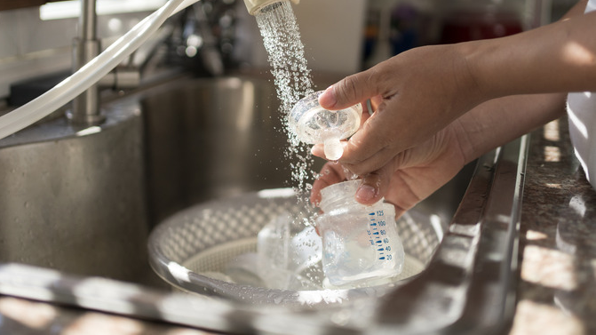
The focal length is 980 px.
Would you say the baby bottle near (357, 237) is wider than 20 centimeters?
Nope
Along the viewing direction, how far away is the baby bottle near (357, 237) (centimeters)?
90.3 centimeters
